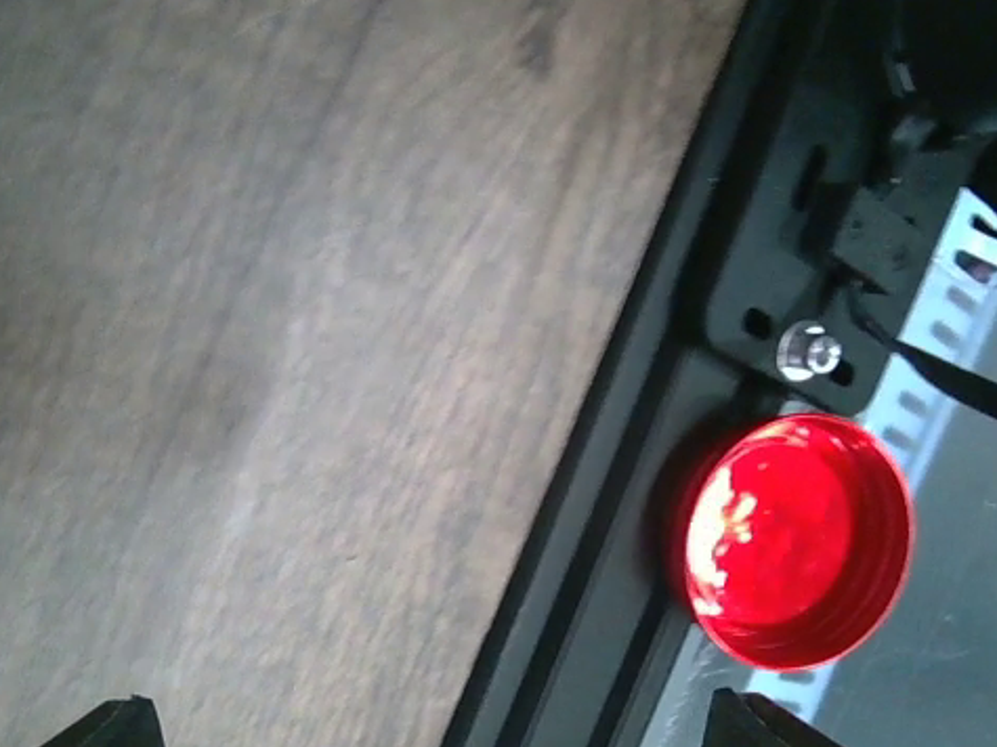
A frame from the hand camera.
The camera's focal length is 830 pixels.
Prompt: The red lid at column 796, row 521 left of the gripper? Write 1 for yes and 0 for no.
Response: 0

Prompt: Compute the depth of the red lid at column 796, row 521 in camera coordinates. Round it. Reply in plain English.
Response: Seen from the camera, the red lid at column 796, row 521 lies at a depth of 0.22 m.

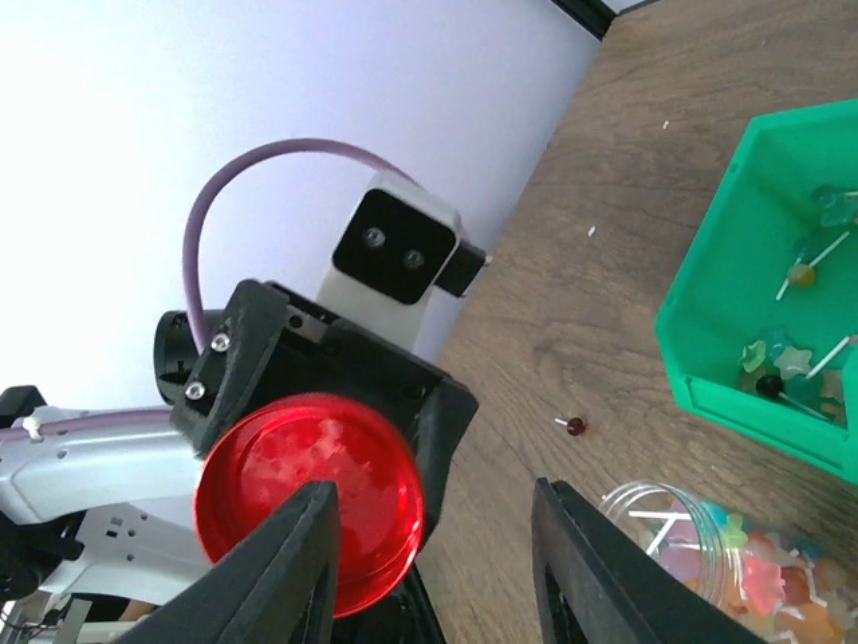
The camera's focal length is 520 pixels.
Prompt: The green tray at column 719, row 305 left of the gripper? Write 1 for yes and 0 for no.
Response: 0

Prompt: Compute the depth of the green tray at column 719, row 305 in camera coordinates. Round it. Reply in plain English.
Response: Seen from the camera, the green tray at column 719, row 305 lies at a depth of 0.32 m.

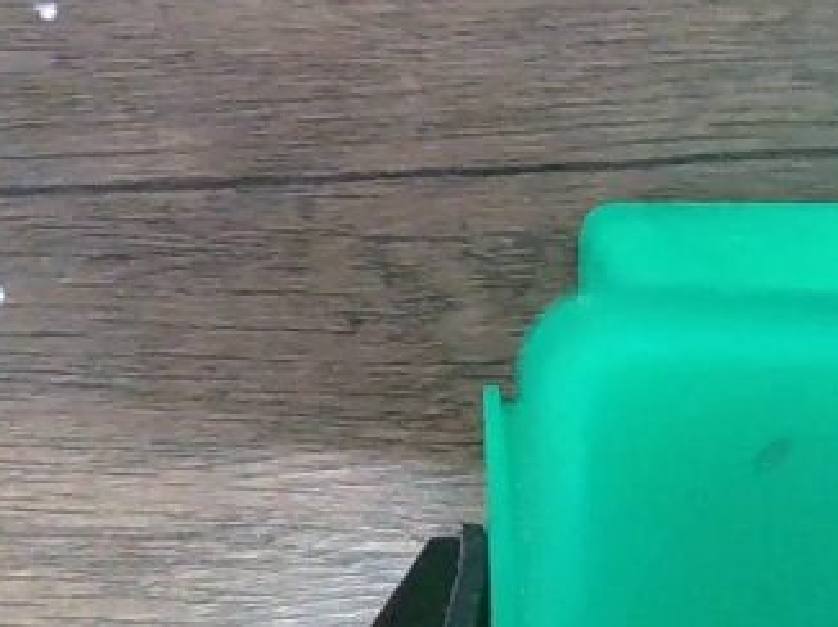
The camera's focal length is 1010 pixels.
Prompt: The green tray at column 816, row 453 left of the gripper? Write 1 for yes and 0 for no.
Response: 0

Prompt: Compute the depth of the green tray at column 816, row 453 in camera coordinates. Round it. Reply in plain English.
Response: Seen from the camera, the green tray at column 816, row 453 lies at a depth of 0.05 m.

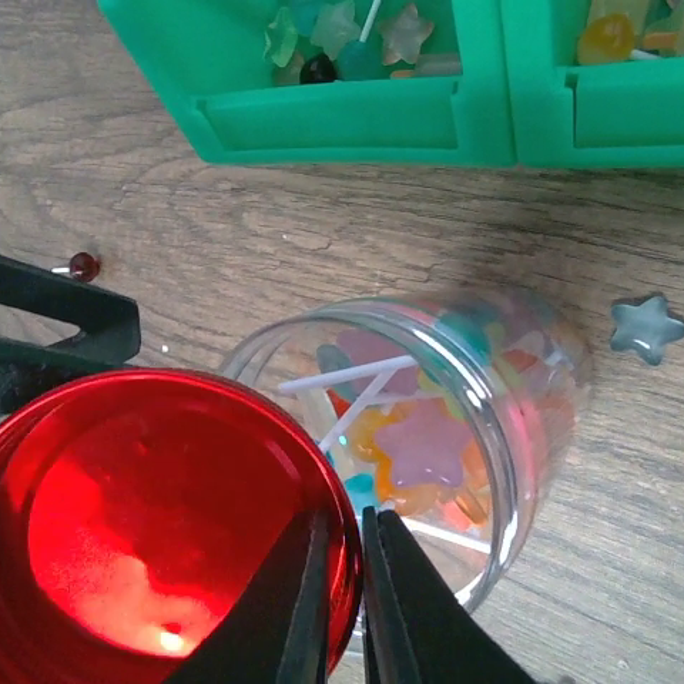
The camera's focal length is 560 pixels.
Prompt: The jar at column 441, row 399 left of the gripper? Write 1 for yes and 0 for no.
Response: 0

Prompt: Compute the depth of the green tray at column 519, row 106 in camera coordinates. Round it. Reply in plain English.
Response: Seen from the camera, the green tray at column 519, row 106 lies at a depth of 0.14 m.

